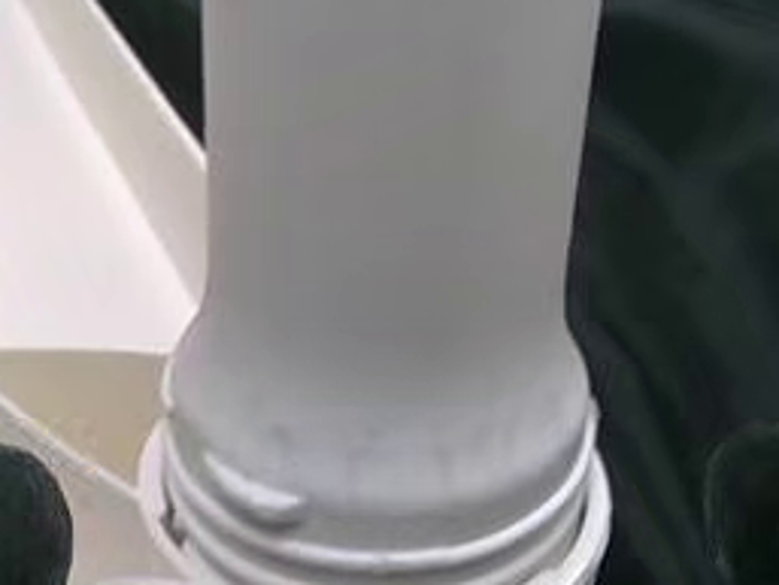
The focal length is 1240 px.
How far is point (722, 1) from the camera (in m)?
0.356
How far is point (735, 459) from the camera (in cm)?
10.0
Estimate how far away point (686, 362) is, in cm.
21.2
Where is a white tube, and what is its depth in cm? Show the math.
Position in the image: (374, 453)
Edge pixels: (210, 116), (579, 135)
Apparent span = √((579 − 210)² + (135 − 116)²) = 369 px
True span ≈ 3.4 cm
Distance from the camera = focal length × true span / apparent span = 1240 × 3.4 / 369 = 11.4 cm
